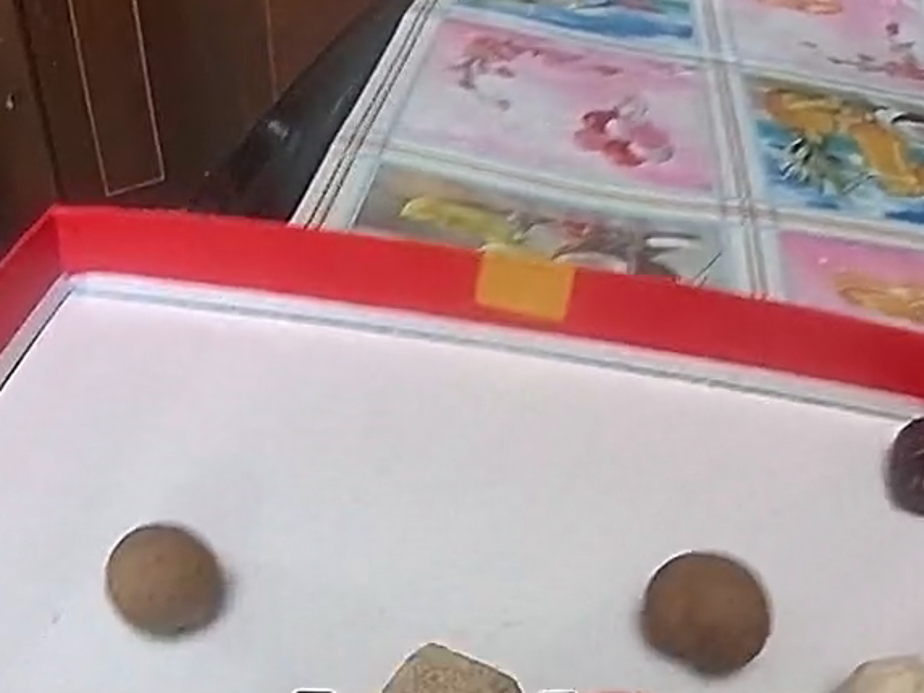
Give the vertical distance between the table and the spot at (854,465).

~0.0 inches

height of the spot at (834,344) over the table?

~0.9 inches

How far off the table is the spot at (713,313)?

~1.0 inches

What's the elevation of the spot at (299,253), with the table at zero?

~1.1 inches

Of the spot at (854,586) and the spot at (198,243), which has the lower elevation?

the spot at (854,586)

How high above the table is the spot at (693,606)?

~1.0 inches

